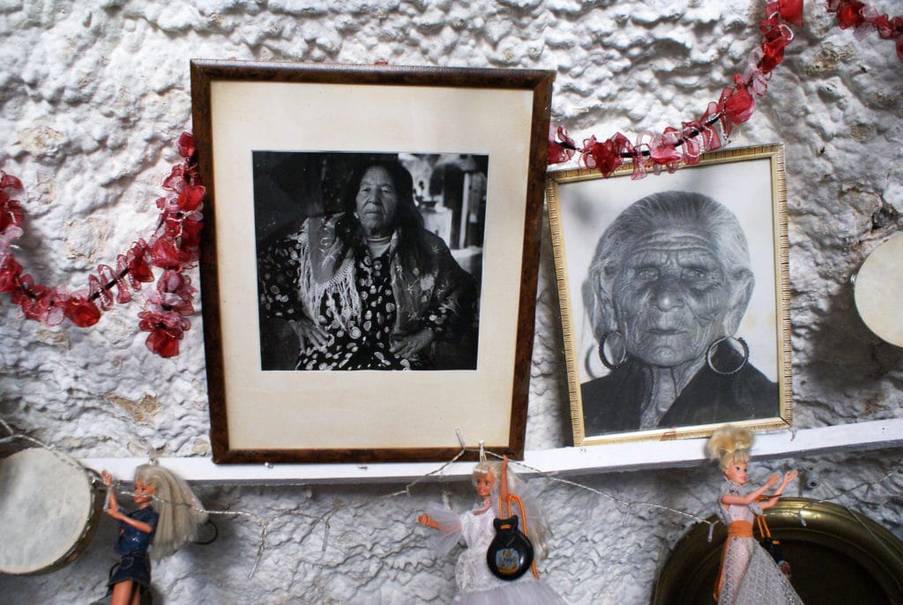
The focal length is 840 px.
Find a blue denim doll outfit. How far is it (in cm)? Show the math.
Pixel: (135, 549)
Opposite edges: (129, 578), (144, 507)
Size in the image = √((144 - 129)² + (578 - 507)²) = 73 px
Real size ≈ 8.6 cm
Depth = focal length · real size / size in the image = 840 · 8.6 / 73 = 99.0 cm
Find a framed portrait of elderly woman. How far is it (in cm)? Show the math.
Pixel: (368, 258)
Opposite edges: (360, 459), (378, 66)
Size in the image = √((378 - 360)² + (459 - 66)²) = 393 px
Real size ≈ 45.7 cm
Depth = focal length · real size / size in the image = 840 · 45.7 / 393 = 97.7 cm
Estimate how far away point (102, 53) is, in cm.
91.3
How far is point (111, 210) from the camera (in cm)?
96.9
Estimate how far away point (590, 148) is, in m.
0.961
